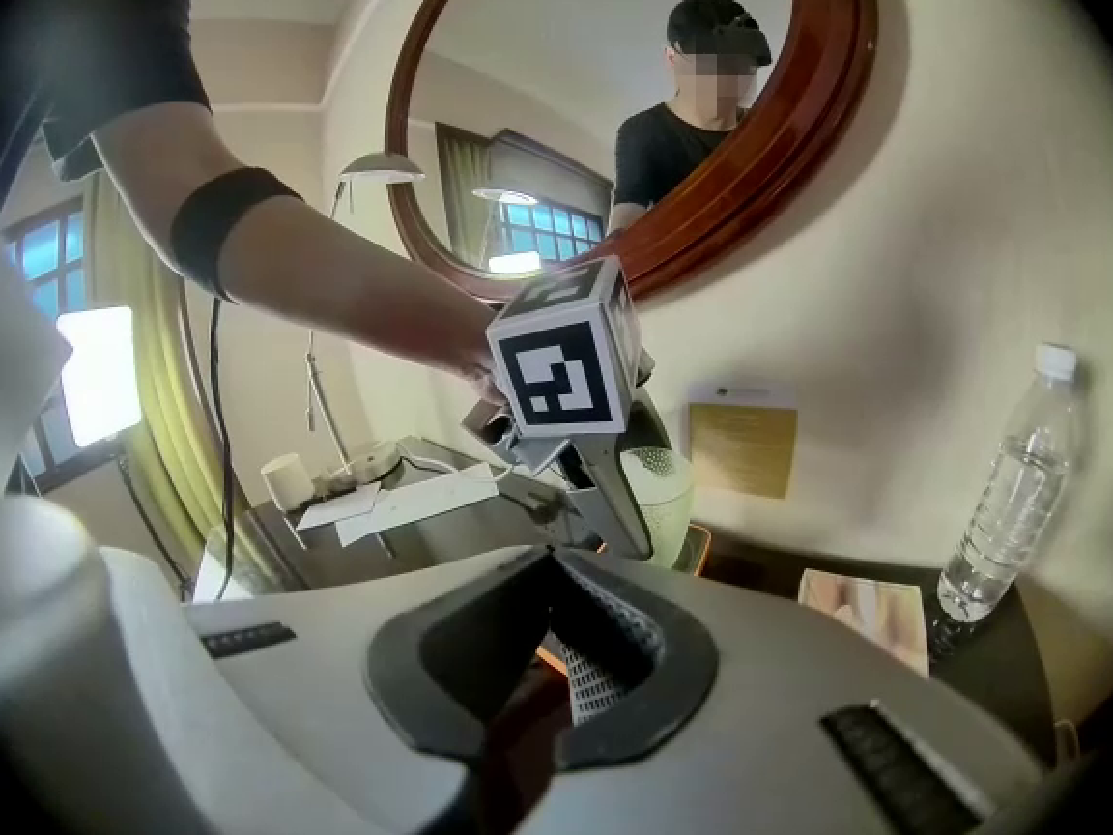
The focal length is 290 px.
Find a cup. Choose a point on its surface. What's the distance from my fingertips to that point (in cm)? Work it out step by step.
Where the fingertips would meet: at (537, 534), depth ≈ 10.7 cm
Cup: at (663, 491), depth ≈ 21.4 cm
Forward = object depth − fingertip depth = 21.4 − 10.7 = 10.7 cm
Right of the fingertips ≈ 9.1 cm
Down from the fingertips ≈ 2.0 cm
Total distance = √(forward² + right² + down²) = √(10.7² + 9.1² + 2.0²) = 14.2 cm
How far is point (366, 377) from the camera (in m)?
0.990
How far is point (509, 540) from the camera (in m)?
0.336
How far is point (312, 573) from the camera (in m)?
0.287
